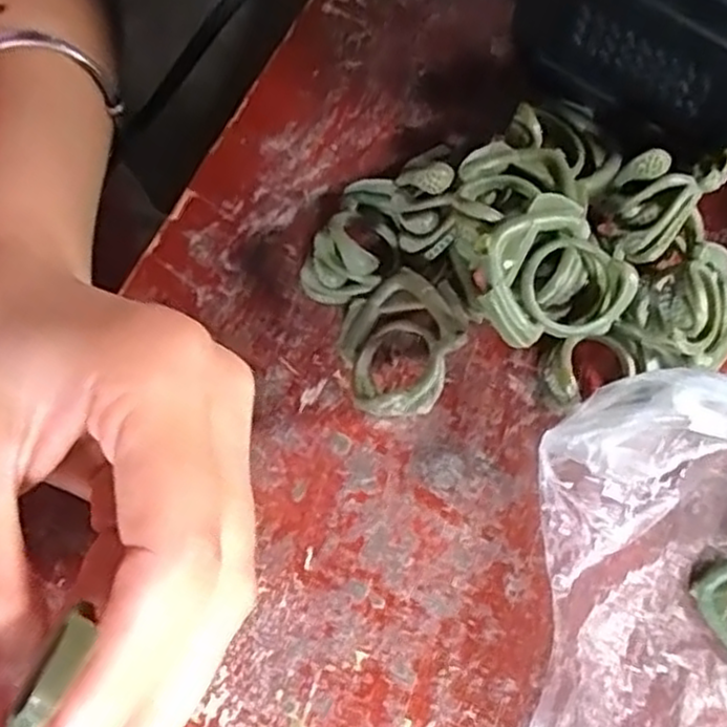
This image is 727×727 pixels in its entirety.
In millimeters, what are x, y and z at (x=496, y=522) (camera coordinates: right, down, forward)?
(35, 42, 192)

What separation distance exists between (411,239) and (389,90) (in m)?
0.058

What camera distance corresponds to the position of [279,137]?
0.228 m

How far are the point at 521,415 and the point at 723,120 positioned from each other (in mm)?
94

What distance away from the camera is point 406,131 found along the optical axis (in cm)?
22.9

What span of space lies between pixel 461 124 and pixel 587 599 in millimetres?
140

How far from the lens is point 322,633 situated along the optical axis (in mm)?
185

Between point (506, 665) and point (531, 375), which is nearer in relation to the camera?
point (506, 665)

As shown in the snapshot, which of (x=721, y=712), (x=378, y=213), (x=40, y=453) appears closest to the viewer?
(x=40, y=453)

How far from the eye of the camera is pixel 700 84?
0.192 metres

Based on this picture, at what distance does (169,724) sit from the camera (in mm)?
135

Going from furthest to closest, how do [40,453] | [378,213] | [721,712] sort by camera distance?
[378,213], [721,712], [40,453]

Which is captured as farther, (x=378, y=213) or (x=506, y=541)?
(x=378, y=213)

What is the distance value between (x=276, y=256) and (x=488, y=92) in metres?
0.082

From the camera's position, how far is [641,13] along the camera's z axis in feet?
0.607

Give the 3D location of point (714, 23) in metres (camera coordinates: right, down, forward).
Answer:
(0.083, -0.080, 0.179)

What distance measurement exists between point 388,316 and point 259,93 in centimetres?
8.6

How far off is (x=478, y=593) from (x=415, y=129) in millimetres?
136

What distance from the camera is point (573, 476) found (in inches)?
7.33

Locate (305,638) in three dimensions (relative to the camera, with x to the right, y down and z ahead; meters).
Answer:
(-0.014, 0.069, 0.185)

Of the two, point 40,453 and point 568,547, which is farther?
point 568,547

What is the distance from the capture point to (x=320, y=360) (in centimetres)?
20.7

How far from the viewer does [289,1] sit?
1179 mm
